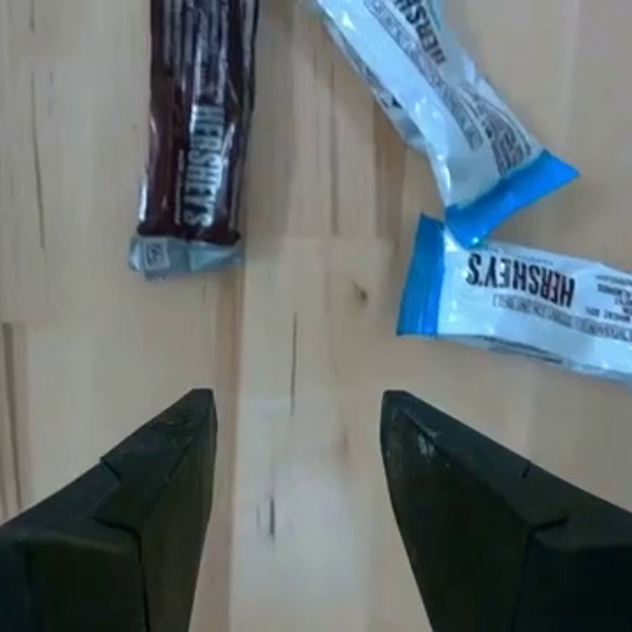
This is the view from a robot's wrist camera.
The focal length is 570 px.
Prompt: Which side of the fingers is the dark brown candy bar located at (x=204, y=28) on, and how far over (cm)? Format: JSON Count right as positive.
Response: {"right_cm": -2.2}

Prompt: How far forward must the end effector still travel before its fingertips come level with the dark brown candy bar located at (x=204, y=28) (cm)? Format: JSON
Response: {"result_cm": 6.1}

